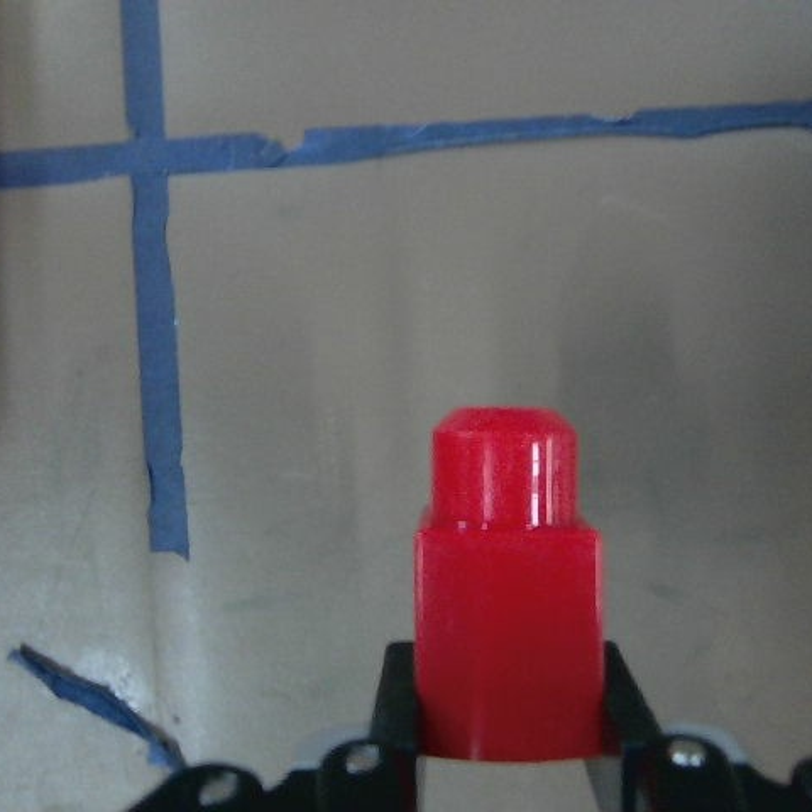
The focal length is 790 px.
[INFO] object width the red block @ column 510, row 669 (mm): 31
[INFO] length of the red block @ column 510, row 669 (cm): 6
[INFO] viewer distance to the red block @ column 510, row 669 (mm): 131
